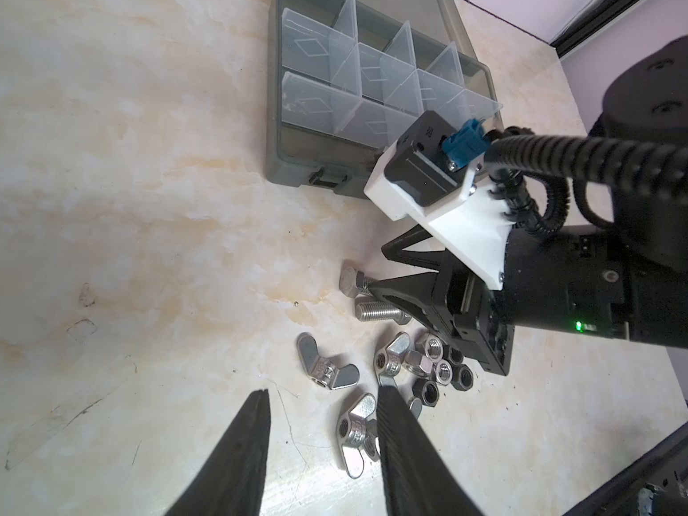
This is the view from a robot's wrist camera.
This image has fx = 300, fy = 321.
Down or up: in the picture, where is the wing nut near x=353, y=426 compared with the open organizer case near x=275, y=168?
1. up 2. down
2

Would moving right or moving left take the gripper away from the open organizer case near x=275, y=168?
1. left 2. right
2

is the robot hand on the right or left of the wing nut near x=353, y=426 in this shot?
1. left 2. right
1

